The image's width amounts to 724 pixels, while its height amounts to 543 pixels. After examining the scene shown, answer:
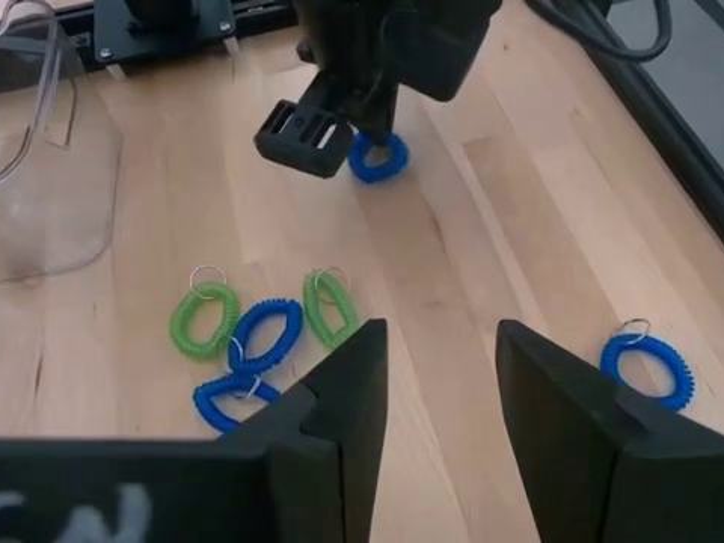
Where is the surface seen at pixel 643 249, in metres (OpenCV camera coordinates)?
(0.206, -0.016, 0.346)

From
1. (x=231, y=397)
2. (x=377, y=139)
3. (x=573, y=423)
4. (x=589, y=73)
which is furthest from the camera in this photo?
(x=589, y=73)

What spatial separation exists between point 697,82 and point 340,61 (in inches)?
74.49

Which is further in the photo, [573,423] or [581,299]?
[581,299]

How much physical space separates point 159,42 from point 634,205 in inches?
17.13

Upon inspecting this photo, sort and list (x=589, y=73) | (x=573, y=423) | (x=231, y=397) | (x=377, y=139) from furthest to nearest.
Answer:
(x=589, y=73) > (x=377, y=139) > (x=231, y=397) > (x=573, y=423)

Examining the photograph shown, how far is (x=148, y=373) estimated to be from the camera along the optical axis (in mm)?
331

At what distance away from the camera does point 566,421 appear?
0.07 m

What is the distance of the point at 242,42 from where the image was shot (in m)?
0.49

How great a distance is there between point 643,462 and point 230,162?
40.5cm

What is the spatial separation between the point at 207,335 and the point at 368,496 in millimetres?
277

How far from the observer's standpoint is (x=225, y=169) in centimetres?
41.2

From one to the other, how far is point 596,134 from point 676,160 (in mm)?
66

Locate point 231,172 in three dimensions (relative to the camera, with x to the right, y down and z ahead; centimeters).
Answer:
(-10.6, -8.1, 41.0)

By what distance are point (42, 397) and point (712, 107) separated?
2.00m

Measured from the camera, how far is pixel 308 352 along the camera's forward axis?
32.9 centimetres

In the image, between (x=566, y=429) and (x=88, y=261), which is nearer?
(x=566, y=429)

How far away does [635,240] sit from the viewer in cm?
35.0

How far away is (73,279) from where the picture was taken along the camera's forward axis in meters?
0.37

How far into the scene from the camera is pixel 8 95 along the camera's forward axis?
0.47 metres

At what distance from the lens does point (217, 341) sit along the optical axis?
0.33 meters

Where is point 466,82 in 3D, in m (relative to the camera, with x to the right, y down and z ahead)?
(0.096, -0.172, 0.443)

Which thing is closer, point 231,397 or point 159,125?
point 231,397
